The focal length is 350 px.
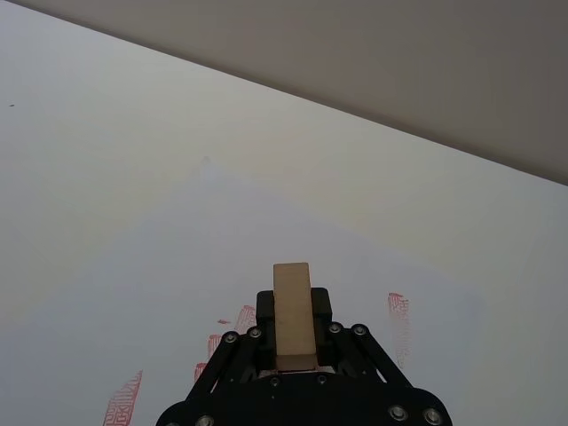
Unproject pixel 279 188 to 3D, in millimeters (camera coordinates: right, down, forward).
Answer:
(-2, -15, 215)

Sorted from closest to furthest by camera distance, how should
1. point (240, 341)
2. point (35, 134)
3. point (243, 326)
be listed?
point (240, 341) < point (243, 326) < point (35, 134)

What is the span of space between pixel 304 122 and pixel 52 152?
0.174 metres

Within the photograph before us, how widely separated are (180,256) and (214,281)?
0.083ft

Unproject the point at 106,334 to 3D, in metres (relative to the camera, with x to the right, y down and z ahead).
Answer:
(-0.086, 0.059, 0.170)

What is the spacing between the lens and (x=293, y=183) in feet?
0.715

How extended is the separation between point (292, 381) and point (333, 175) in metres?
0.138

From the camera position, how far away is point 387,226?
0.200m

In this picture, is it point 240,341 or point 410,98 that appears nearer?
point 240,341

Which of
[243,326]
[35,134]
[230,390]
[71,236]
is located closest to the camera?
[230,390]

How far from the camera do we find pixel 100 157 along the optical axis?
0.232 meters

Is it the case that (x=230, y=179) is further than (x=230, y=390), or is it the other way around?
(x=230, y=179)

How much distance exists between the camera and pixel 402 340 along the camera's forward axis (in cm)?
16.7

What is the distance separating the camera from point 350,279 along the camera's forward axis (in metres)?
0.183

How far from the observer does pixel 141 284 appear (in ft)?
0.605

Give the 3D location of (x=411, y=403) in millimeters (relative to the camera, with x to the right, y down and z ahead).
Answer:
(38, 57, 103)

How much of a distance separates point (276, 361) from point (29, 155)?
0.707 feet

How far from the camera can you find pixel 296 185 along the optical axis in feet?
0.711

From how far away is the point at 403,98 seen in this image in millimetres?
275

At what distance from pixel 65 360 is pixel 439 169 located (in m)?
0.233

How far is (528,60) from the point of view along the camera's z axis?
21.9 cm

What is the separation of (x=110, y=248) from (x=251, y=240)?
80 mm

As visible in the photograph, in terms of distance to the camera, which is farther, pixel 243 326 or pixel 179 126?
pixel 179 126
